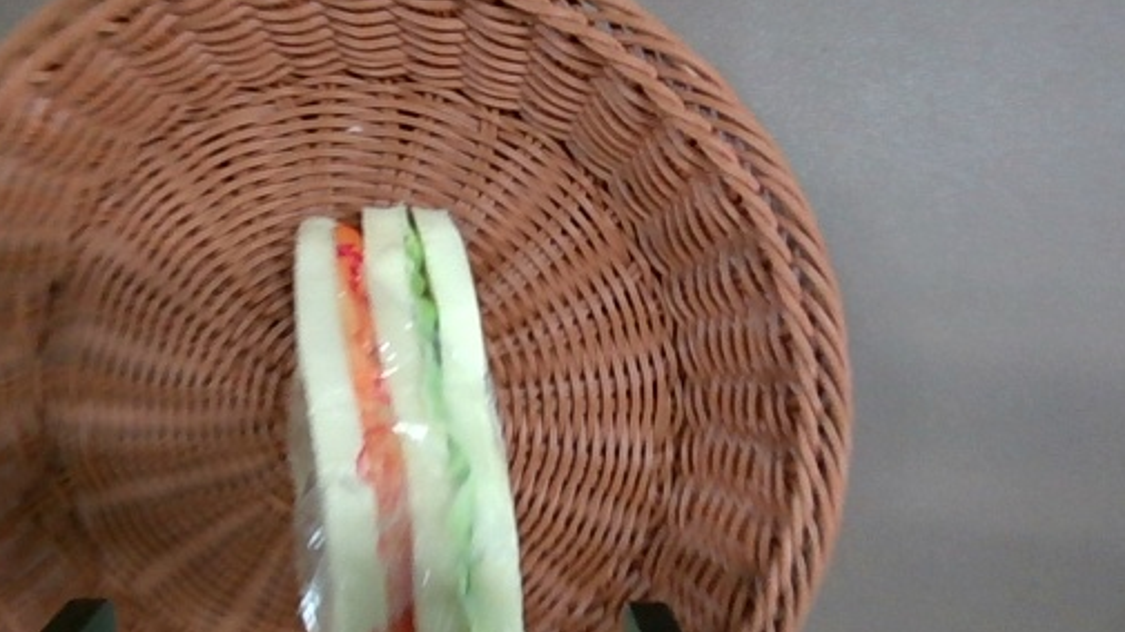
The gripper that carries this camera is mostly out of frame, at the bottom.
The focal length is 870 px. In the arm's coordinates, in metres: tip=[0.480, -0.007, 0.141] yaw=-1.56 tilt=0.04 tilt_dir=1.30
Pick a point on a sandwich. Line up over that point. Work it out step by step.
Sandwich: at (406, 499)
Going straight down, the gripper lands at: (395, 531)
Offset right in the image ≈ 0.002 m
Offset up in the image ≈ 0.007 m
Image right, in the arm's axes = (cos(yaw), sin(yaw)) = (cos(-1.56), sin(-1.56)) = (0.011, -1.000)
Image up, in the arm's axes = (-sin(yaw), cos(yaw)) = (1.000, 0.011)
Move = offset right * image right + offset up * image up = 0.002 * (0.011, -1.000) + 0.007 * (1.000, 0.011) = (0.007, -0.002) m
New position = tip + move = (0.480, -0.007) + (0.007, -0.002) = (0.487, -0.009) m
Length of the move = sqrt(0.007^2 + (-0.002)^2) = 0.007 m
Lined up to begin with (within 0.02 m)? 0.007 < 0.02, so yes
